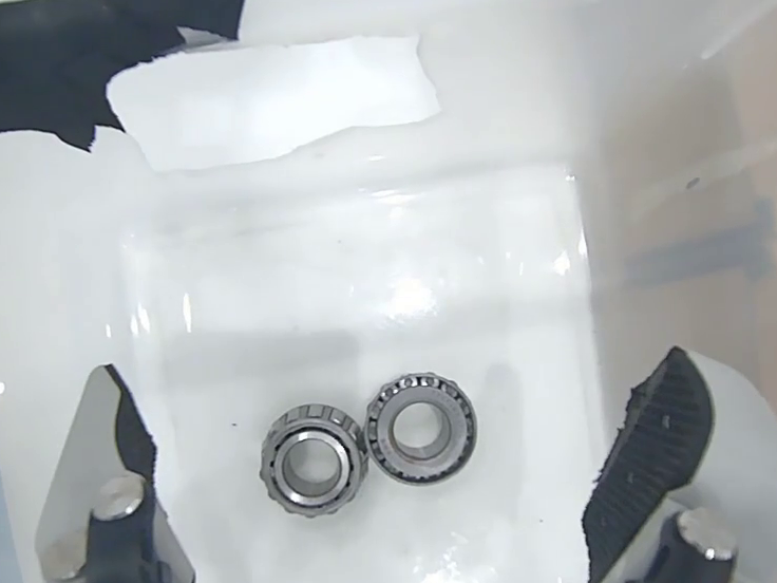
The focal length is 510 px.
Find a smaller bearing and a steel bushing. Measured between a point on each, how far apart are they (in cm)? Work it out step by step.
Smaller bearing: pixel (439, 457), depth ≈ 17.1 cm
Steel bushing: pixel (313, 466), depth ≈ 17.4 cm
Offset across the image ≈ 4.3 cm
Depth offset = 17.4 - 17.1 = 0.3 cm
Total distance = sqrt(offset across the image^2 + depth offset^2) = sqrt(4.3^2 + 0.3^2) = 4.3 cm
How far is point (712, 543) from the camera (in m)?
0.075
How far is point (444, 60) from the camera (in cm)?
10.8
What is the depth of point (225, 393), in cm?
18.2
